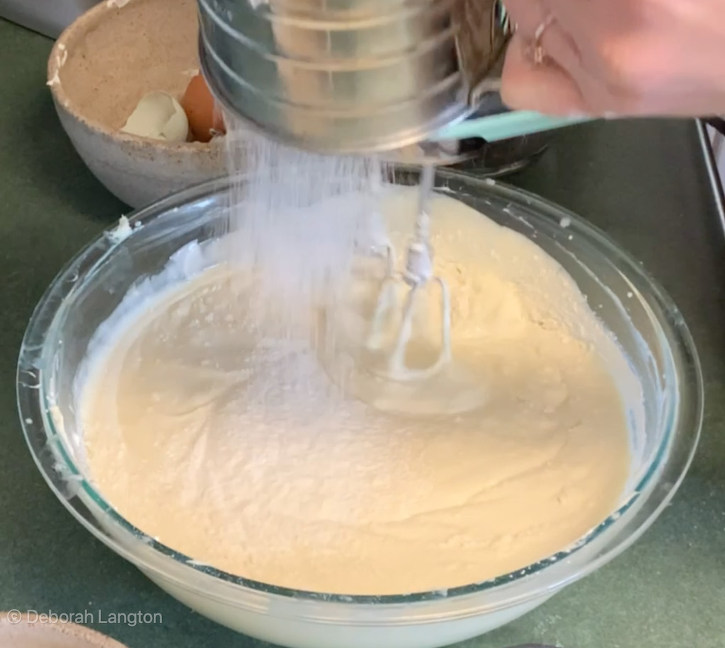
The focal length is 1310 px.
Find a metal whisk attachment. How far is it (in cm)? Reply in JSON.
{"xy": [416, 286], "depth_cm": 65.2}
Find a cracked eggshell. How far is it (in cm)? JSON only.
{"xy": [158, 119], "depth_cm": 76.2}
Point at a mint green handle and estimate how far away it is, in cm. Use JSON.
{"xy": [504, 126], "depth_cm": 52.2}
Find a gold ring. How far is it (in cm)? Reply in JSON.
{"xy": [537, 40], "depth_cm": 47.8}
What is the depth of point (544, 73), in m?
0.48
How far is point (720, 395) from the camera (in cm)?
69.1
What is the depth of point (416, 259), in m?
0.64
